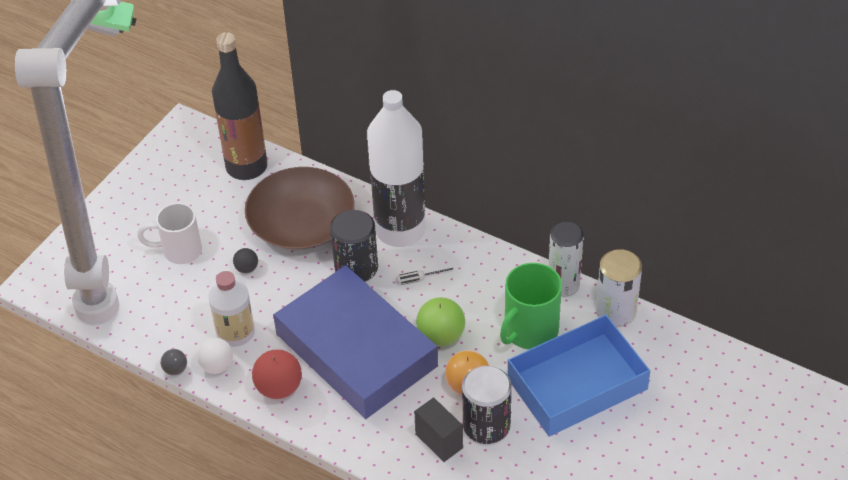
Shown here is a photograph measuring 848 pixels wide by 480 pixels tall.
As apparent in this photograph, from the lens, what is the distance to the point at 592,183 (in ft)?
9.87

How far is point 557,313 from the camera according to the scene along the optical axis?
97.41 inches

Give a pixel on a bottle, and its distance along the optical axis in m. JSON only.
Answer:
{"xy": [397, 173], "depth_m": 2.522}

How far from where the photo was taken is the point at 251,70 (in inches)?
163.78

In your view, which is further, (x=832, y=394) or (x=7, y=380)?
(x=7, y=380)

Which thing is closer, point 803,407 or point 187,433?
point 803,407

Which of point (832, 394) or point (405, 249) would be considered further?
point (405, 249)

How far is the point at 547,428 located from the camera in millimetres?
2392

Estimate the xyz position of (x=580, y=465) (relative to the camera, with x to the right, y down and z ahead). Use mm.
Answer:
(237, 341, 2367)

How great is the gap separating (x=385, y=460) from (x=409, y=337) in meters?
0.20

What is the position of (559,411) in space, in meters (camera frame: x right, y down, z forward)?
(0.210, 0.266, 2.428)

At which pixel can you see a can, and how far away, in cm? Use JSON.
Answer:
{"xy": [486, 404], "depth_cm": 231.4}

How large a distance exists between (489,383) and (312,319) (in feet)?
1.08

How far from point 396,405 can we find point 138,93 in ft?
6.30

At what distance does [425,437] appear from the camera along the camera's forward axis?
2.38 m

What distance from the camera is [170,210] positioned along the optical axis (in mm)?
2635

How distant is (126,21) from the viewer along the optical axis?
2.58m

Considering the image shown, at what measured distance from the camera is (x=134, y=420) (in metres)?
3.44

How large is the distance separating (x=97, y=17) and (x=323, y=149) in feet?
3.06
